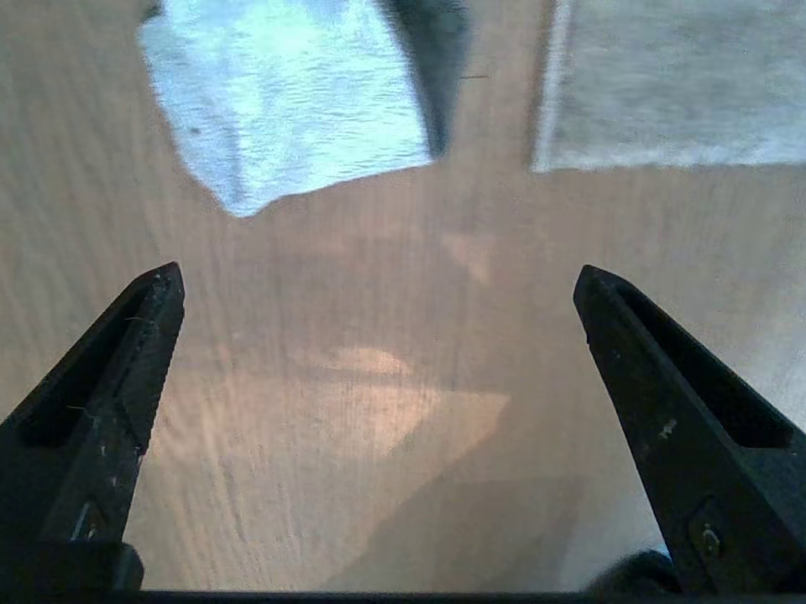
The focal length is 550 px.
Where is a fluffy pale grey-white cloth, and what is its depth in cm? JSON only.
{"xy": [299, 99], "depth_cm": 24.7}
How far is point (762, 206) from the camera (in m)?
0.343
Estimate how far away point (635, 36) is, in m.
0.277
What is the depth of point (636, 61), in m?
0.284
